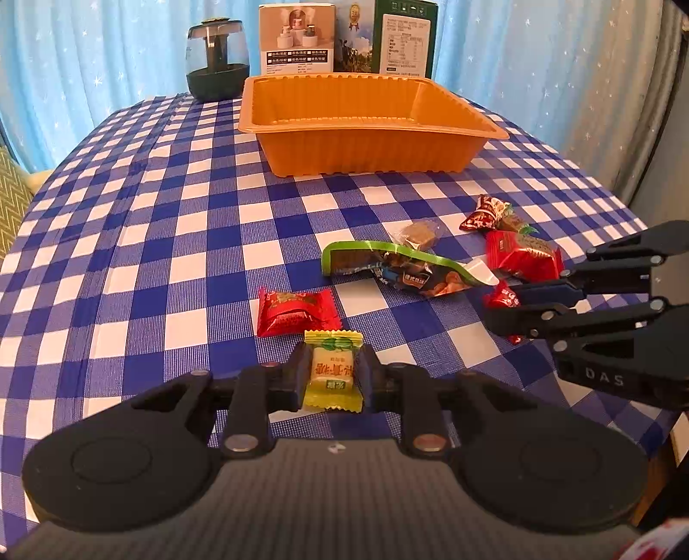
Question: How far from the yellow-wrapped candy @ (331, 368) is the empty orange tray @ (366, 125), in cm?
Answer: 21.0 centimeters

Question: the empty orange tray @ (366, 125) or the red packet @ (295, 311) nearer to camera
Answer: The red packet

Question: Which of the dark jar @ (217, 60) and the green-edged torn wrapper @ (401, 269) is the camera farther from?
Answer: The dark jar

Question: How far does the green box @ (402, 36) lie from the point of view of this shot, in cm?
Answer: 42.7 centimeters

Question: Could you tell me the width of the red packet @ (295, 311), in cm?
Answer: 2.5 centimeters

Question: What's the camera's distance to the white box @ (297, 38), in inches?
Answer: 18.0 inches

